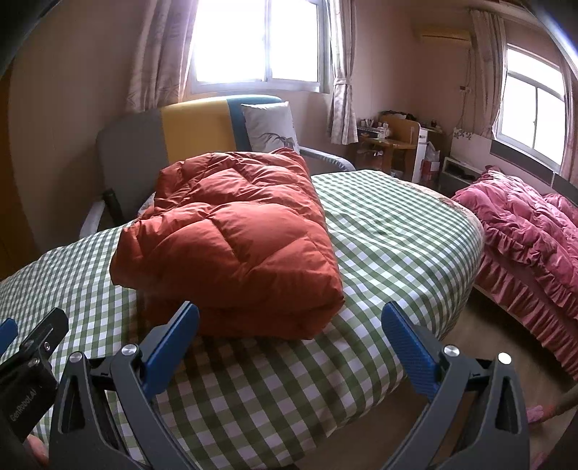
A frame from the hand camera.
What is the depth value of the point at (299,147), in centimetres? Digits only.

132.1

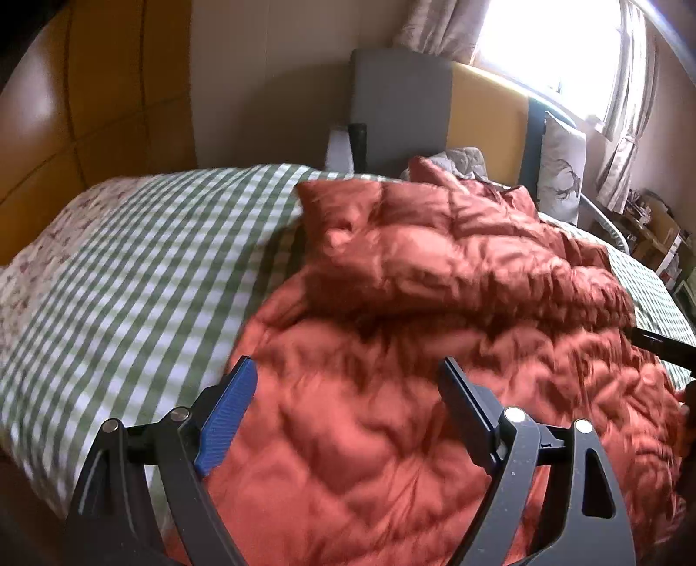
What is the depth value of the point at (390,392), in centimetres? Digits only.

15.4

